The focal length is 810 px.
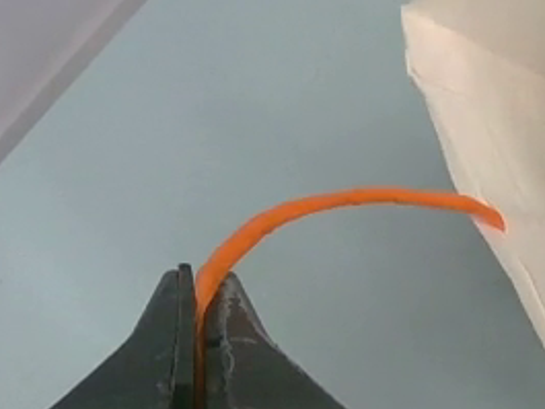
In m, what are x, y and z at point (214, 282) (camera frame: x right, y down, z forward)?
(-0.010, 0.013, 0.131)

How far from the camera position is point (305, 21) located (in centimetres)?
60.3

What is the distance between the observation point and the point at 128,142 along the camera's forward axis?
625 mm

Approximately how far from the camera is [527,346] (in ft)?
1.59

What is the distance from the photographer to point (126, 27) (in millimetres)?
662

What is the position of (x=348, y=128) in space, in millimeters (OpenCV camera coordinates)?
(52, -53, 564)

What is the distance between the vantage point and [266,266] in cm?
55.3

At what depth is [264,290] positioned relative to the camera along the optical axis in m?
0.55

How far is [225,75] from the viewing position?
0.61 meters

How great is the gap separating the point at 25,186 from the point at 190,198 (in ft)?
0.50

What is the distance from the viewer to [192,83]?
62.1cm

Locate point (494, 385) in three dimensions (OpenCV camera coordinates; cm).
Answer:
(12.9, 10.6, 48.4)

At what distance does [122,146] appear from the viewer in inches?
24.59
